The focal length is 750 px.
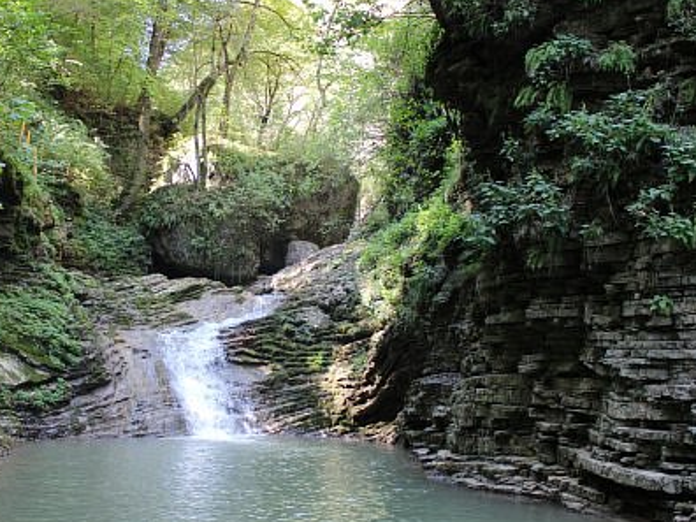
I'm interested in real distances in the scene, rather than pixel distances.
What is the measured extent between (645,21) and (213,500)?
26.1 ft

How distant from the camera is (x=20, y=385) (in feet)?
49.7

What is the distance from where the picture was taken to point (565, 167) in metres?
9.85

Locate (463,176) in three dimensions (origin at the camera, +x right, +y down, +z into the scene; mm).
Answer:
(2229, -1649, 14810)

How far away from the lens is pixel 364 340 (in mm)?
17932

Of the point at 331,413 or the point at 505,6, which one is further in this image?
the point at 331,413

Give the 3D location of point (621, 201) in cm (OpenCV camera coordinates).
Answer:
(320, -71, 907)

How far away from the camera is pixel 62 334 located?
1700 cm

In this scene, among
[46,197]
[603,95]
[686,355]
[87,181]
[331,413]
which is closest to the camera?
[686,355]

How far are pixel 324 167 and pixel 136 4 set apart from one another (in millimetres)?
8859

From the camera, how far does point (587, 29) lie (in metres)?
10.3

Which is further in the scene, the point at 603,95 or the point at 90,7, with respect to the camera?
the point at 90,7

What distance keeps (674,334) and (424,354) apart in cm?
719

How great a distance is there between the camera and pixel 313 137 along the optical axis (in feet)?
93.5

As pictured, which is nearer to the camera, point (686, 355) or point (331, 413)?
point (686, 355)

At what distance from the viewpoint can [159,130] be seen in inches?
1123

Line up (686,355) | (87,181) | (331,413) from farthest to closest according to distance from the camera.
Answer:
1. (87,181)
2. (331,413)
3. (686,355)

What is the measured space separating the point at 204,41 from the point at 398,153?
42.1 ft

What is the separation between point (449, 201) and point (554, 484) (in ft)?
24.2

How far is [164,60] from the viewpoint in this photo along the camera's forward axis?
97.2ft

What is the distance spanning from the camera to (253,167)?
91.2 feet

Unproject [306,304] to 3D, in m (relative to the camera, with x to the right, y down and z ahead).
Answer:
(-1.13, 1.18, 20.21)

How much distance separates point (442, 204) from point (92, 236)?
1309 cm
